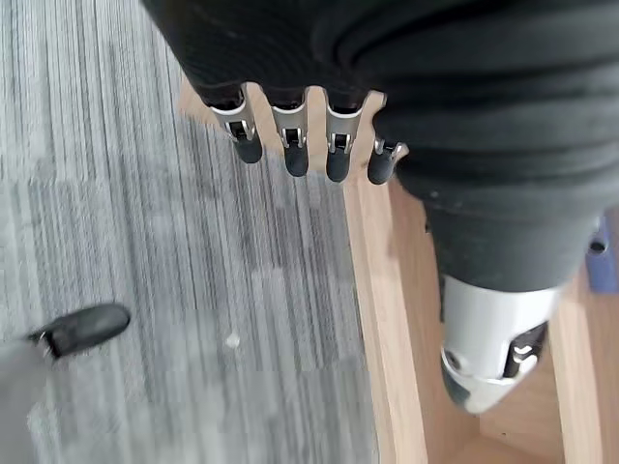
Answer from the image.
Question: distance camera the spot at pixel <348, 124>
Measure in mm. Answer in a sentence.
Answer: The distance from the camera to the spot at pixel <348, 124> is 142 millimetres.

Question: What depth does the camera see the spot at pixel <505, 409> at? Measure in mm. Answer in a sentence.
Answer: Seen from the camera, the spot at pixel <505, 409> lies at a depth of 716 millimetres.

Question: hey which is further back, the spot at pixel <365, 433> or the spot at pixel <214, 242>
Answer in a sentence.
Answer: Of the spot at pixel <365, 433> and the spot at pixel <214, 242>, the more distant from the viewpoint is the spot at pixel <365, 433>.

Question: Are the camera and the spot at pixel <24, 336> separated by more than 200 millimetres?
Answer: Yes

Question: Please verify whether the lens is less than 1400 millimetres from the spot at pixel <330, 237>.
Answer: Yes

Question: In three-dimensional space, how far apart are the spot at pixel <348, 124> and the spot at pixel <24, 336>? Measure in mm. Answer in a sentence.
Answer: Measured in 3D, the distance from the spot at pixel <348, 124> to the spot at pixel <24, 336> is 595 millimetres.

Question: Any idea how far the spot at pixel <330, 237> is from the spot at pixel <214, 242>? Measure in mm. Answer in a sentence.
Answer: In the real scene, the spot at pixel <330, 237> and the spot at pixel <214, 242> are separated by 289 millimetres, point to point.

